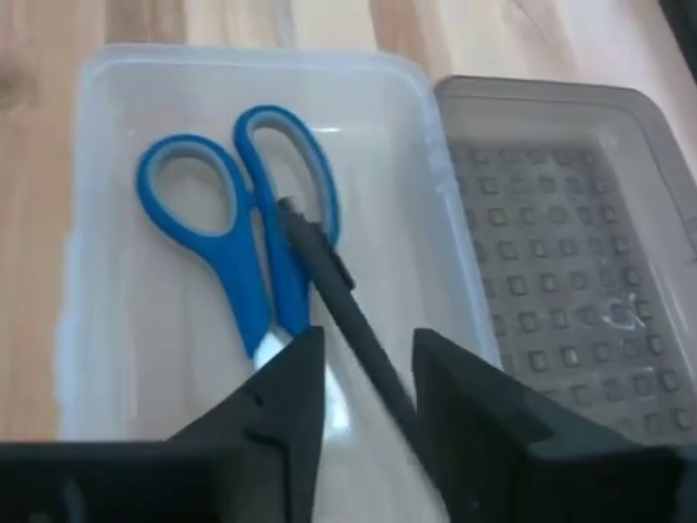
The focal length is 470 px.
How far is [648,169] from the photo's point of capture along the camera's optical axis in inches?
9.80

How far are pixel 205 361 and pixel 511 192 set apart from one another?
16.3cm

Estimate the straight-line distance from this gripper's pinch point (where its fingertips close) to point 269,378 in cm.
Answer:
3.7

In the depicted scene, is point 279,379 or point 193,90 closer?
point 279,379

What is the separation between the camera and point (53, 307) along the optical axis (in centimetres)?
16.1

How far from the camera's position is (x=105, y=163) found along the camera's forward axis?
172 millimetres

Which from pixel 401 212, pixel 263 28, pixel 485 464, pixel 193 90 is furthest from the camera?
pixel 263 28

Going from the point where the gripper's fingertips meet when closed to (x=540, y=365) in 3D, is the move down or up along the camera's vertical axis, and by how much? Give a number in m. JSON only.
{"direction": "down", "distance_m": 0.025}

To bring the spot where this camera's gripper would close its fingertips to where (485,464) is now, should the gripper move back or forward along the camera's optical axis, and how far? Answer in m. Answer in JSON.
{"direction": "back", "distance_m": 0.040}

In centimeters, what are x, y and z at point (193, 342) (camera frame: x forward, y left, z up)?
(16.7, 5.6, -2.9)

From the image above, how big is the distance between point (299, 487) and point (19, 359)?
0.13 metres

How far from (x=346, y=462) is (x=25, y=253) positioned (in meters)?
0.14

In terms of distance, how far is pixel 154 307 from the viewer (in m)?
0.17

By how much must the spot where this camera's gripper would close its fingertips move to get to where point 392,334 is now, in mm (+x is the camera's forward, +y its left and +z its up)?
(78, -12, -9)

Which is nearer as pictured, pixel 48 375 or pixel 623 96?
pixel 48 375

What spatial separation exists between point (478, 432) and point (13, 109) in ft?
0.68

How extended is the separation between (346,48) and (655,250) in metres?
0.18

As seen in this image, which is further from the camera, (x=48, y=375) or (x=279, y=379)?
(x=48, y=375)

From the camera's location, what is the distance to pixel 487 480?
6.9 cm

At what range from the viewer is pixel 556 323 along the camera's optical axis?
0.706 feet

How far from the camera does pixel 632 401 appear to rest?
212 millimetres

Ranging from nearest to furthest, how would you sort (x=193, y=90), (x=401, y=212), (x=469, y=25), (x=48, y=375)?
(x=48, y=375) < (x=193, y=90) < (x=401, y=212) < (x=469, y=25)

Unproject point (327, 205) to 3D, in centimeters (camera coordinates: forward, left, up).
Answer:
(18.7, 0.9, 2.2)

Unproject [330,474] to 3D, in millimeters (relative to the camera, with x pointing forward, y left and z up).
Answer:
(165, 7, -75)

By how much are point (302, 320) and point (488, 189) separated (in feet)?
0.39

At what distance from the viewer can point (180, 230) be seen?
0.17 m

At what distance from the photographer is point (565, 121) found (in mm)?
249
